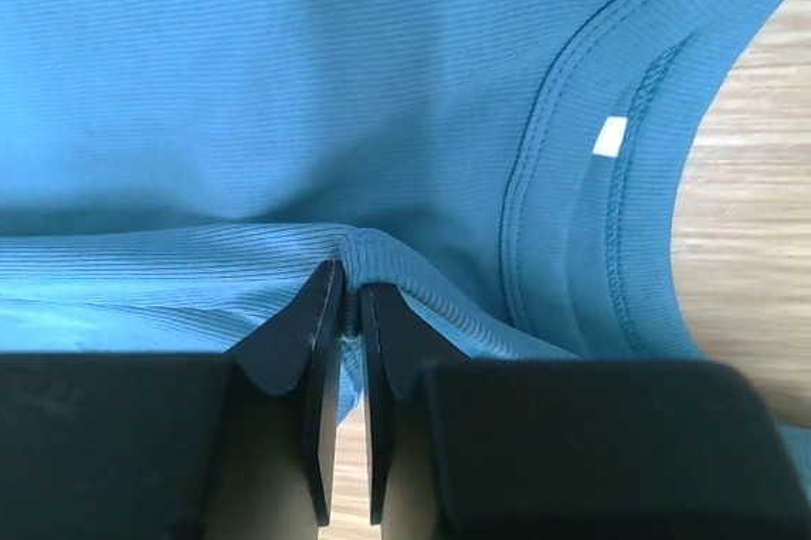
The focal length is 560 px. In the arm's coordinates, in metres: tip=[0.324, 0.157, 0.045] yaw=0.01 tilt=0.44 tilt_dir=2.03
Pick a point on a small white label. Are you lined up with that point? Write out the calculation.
Small white label: pixel (607, 145)
Spot straight below the gripper: (349, 271)
Error right in the image ≈ 0.065 m
Error up in the image ≈ 0.030 m
Image right, in the arm's axes = (cos(yaw), sin(yaw)) = (cos(0.01), sin(0.01)) = (1.000, 0.010)
Image up, in the arm's axes = (-sin(yaw), cos(yaw)) = (-0.010, 1.000)
Move = error right × image right + error up × image up = 0.065 × (1.000, 0.010) + 0.030 × (-0.010, 1.000) = (0.065, 0.031) m
Goal = tip + move = (0.324, 0.157) + (0.065, 0.031) = (0.389, 0.188) m
Distance to move = √(0.065² + 0.031²) = 0.072 m
Lined up (within 0.02 m)? 0.072 ≥ 0.02, so no
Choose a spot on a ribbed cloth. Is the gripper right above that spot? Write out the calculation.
Ribbed cloth: pixel (192, 84)
Spot straight below the gripper: (349, 271)
Error right in the image ≈ -0.053 m
Error up in the image ≈ 0.041 m
Image right, in the arm's axes = (cos(yaw), sin(yaw)) = (cos(0.01), sin(0.01)) = (1.000, 0.010)
Image up, in the arm's axes = (-sin(yaw), cos(yaw)) = (-0.010, 1.000)
Move = error right × image right + error up × image up = -0.053 × (1.000, 0.010) + 0.041 × (-0.010, 1.000) = (-0.053, 0.040) m
Goal = tip + move = (0.324, 0.157) + (-0.053, 0.040) = (0.271, 0.197) m
Distance to move = √((-0.053)² + 0.040²) = 0.066 m
Lined up (within 0.02 m)? 0.066 ≥ 0.02, so no
